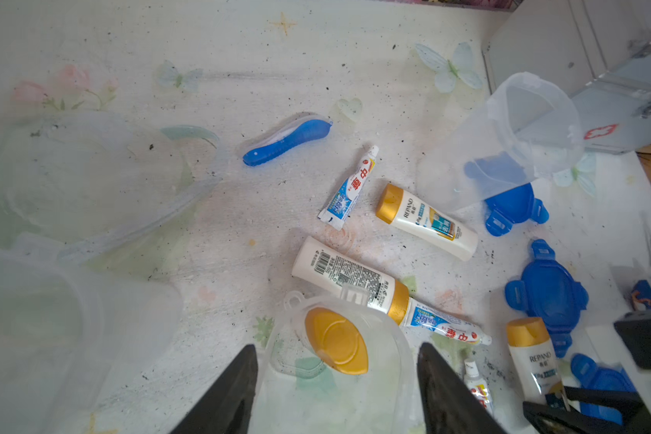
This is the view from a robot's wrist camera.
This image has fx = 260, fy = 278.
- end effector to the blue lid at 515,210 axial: 9.5 inches
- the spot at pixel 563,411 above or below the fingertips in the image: below
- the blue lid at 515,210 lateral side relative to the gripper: right
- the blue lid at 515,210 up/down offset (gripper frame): down by 2.4 inches
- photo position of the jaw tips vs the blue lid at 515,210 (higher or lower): lower
